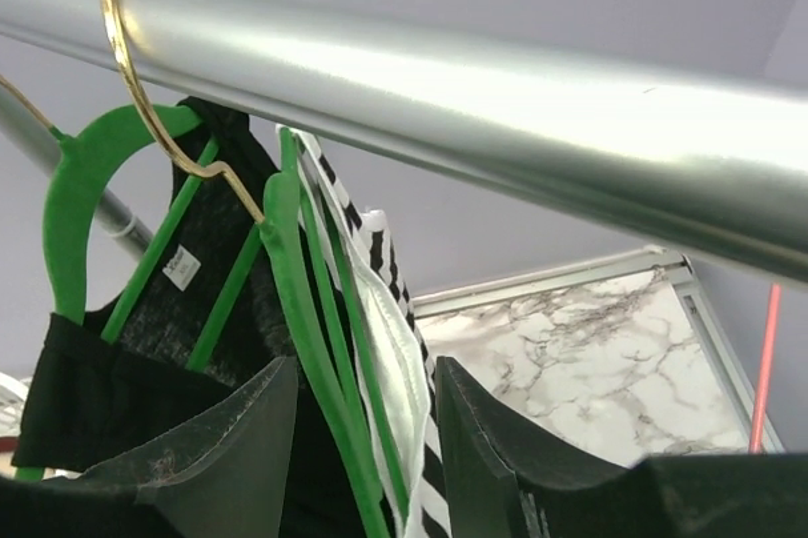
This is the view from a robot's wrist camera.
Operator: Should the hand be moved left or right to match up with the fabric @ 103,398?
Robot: left
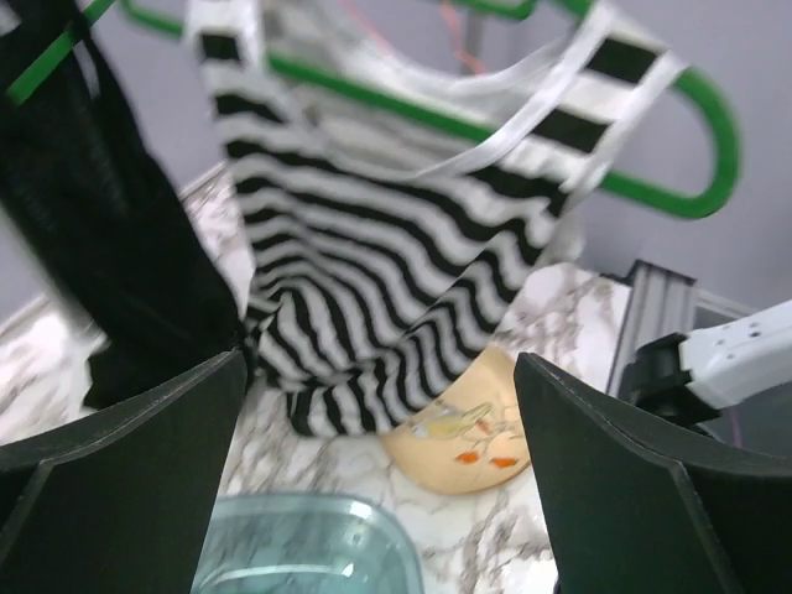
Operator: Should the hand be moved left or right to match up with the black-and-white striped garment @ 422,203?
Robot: right
